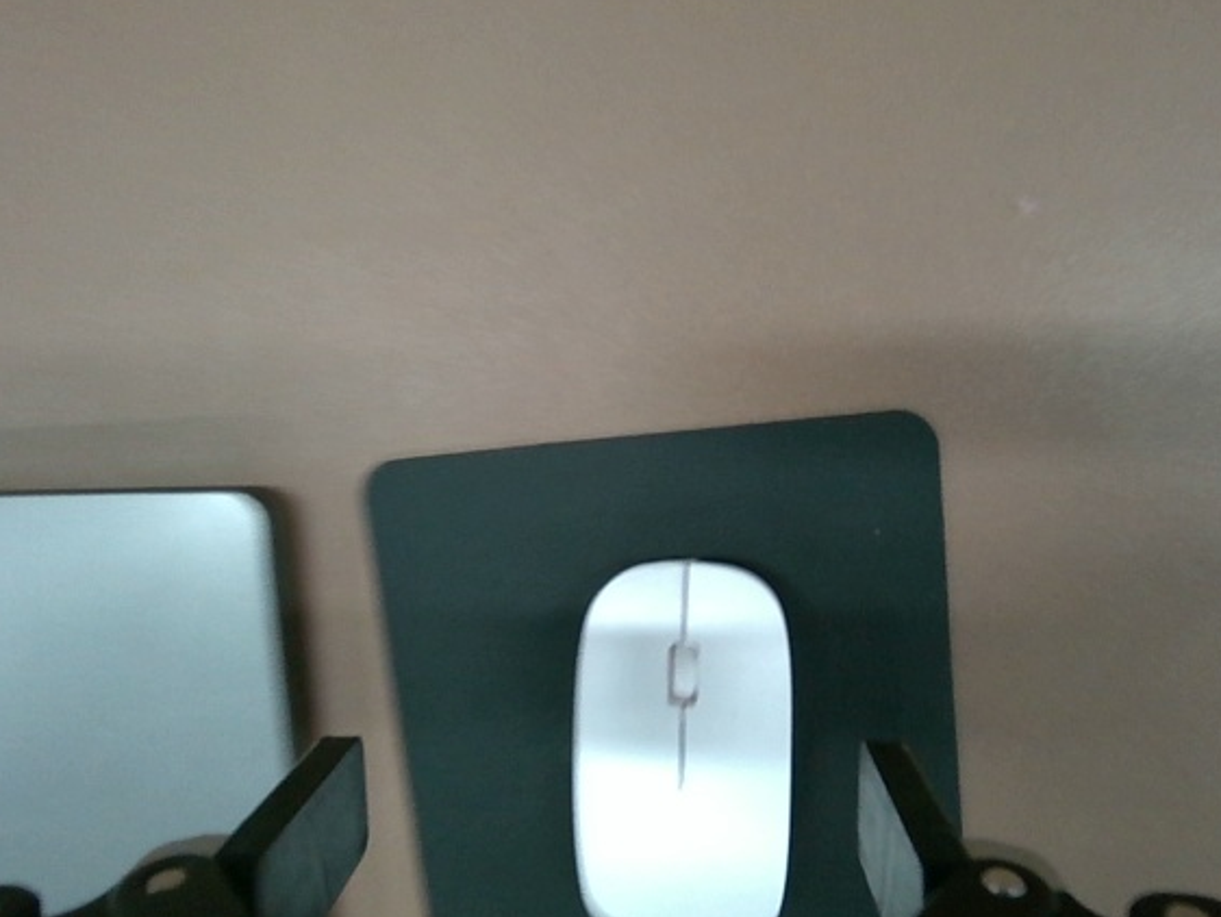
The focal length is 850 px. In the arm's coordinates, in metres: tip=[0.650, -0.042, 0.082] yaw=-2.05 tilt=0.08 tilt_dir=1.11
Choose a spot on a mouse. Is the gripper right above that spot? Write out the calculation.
Mouse: pixel (681, 748)
Going straight down, the gripper lands at: (647, 674)
Offset right in the image ≈ 0.009 m
Offset up in the image ≈ -0.021 m
Image right, in the arm's axes = (cos(yaw), sin(yaw)) = (cos(-2.05), sin(-2.05)) = (-0.461, -0.887)
Image up, in the arm's axes = (-sin(yaw), cos(yaw)) = (0.887, -0.461)
Move = offset right × image right + offset up × image up = 0.009 × (-0.461, -0.887) + (-0.021) × (0.887, -0.461) = (-0.023, 0.002) m
New position = tip + move = (0.650, -0.042) + (-0.023, 0.002) = (0.627, -0.040) m
Distance to move = √((-0.023)² + 0.002²) = 0.023 m
Lined up (within 0.02 m)? 0.023 ≥ 0.02, so no
